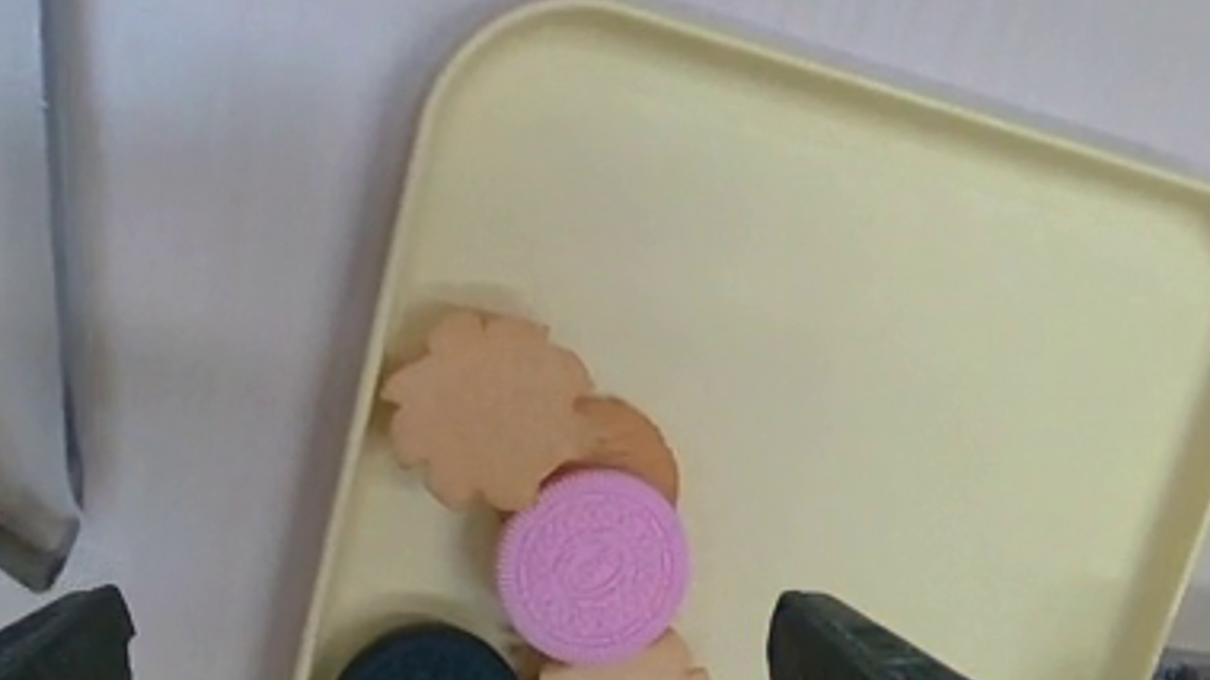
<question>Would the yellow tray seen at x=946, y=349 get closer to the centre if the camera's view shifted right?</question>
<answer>yes</answer>
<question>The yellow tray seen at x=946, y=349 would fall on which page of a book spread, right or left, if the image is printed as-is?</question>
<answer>right</answer>
